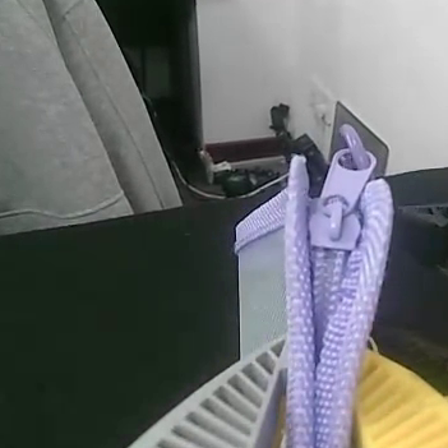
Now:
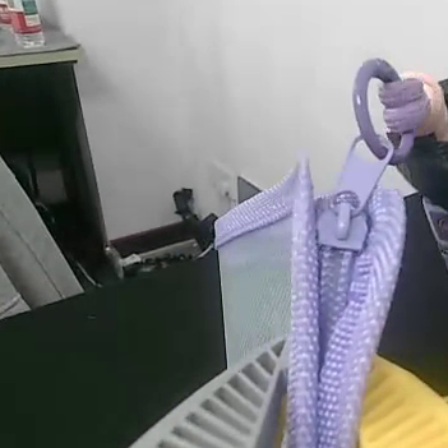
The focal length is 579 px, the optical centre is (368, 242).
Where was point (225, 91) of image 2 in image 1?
[339, 10]
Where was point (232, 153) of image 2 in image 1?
[335, 77]
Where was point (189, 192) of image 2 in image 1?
[286, 108]
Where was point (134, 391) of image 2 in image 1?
[214, 314]
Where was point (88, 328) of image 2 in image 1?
[179, 241]
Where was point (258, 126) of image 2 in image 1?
[366, 53]
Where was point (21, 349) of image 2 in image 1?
[114, 249]
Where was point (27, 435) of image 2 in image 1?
[109, 338]
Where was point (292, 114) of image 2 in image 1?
[404, 45]
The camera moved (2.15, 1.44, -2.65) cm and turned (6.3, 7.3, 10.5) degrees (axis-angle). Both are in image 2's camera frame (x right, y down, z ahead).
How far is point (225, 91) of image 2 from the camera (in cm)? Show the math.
Same point in image 1: (339, 10)
Lens distortion: small
With the camera's turn undone = (339, 10) rotated by (-6.3, -7.3, -10.5) degrees = (231, 93)
Parallax in x = 231 - 225 = 6 px, too small to triangulate
Depth by eye: about 148.8 cm
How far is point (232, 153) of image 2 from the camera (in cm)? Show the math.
Same point in image 1: (335, 77)
Lens distortion: small
With the camera's turn undone = (335, 77) rotated by (-6.3, -7.3, -10.5) degrees = (238, 157)
Parallax in x = 238 - 232 = 6 px, too small to triangulate
Depth by eye: about 157.0 cm
